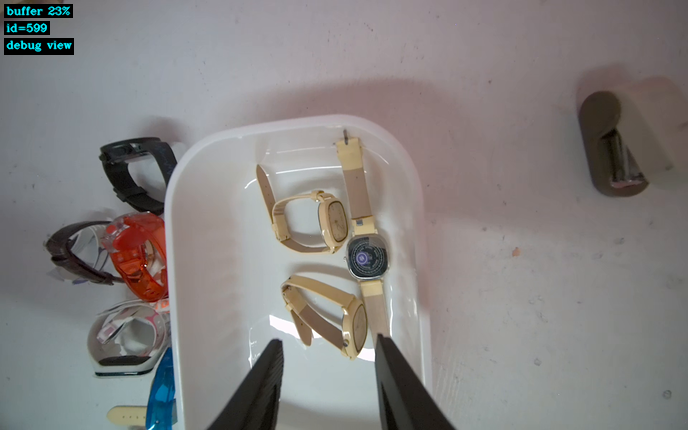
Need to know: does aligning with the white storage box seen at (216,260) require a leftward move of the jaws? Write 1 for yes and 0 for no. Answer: 1
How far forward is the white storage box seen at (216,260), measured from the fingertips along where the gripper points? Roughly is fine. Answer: Approximately 100 millimetres
